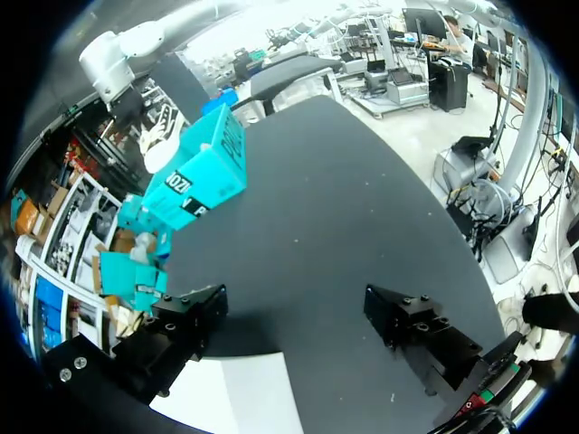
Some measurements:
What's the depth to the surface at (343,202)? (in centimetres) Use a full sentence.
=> Measured from the camera, the surface at (343,202) is 35.5 cm away.
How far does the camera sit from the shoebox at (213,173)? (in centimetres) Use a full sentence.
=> The distance from the camera to the shoebox at (213,173) is 42.4 cm.
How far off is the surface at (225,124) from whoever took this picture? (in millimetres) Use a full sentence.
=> The surface at (225,124) has a depth from the camera of 514 mm.
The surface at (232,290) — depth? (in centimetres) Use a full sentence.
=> Seen from the camera, the surface at (232,290) lies at a depth of 34.8 cm.
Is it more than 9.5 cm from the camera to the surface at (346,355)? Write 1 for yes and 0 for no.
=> 1
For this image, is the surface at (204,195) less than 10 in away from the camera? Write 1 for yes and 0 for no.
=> 0
